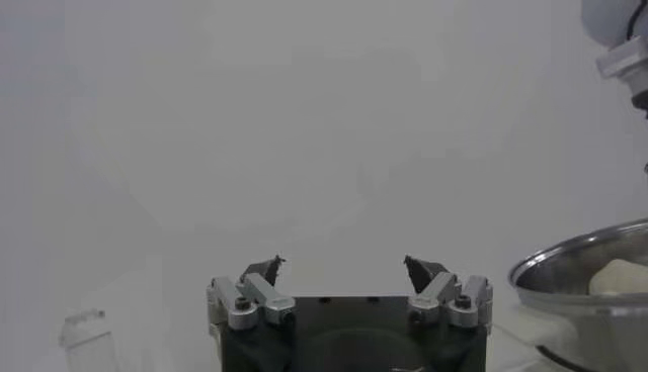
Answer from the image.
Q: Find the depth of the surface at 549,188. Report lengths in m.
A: 0.646
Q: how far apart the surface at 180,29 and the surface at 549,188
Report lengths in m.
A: 0.787
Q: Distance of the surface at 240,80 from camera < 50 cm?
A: No.
